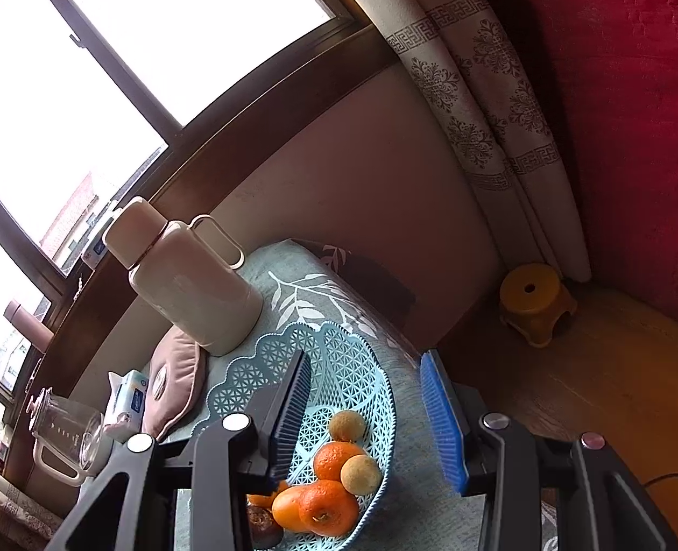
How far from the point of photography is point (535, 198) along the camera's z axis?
721 millimetres

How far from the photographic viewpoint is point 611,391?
0.602 meters

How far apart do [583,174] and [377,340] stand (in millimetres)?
738

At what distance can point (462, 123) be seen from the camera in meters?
0.647

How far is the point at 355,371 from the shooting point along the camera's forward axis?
25.5 cm

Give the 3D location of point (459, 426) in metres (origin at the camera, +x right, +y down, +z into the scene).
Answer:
(0.031, 0.039, 0.075)

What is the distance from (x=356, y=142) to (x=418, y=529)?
71.7 centimetres

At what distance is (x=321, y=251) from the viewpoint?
0.666 meters

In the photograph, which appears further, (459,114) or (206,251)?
(459,114)

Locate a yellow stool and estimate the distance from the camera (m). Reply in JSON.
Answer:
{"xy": [536, 301], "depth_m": 0.816}

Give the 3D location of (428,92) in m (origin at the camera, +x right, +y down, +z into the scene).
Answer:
(0.195, -0.415, 0.646)

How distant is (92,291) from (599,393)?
1.257 metres

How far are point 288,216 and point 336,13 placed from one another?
21.71 inches

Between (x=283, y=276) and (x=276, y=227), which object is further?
(x=276, y=227)

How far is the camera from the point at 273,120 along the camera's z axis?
0.624 m

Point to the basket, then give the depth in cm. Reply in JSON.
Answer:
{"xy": [351, 371], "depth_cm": 26.0}

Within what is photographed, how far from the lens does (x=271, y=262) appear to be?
55.3 centimetres

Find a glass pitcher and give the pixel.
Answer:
(65, 436)

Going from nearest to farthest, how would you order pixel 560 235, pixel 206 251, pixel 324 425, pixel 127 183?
pixel 324 425, pixel 206 251, pixel 127 183, pixel 560 235

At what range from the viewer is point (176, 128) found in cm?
64.3
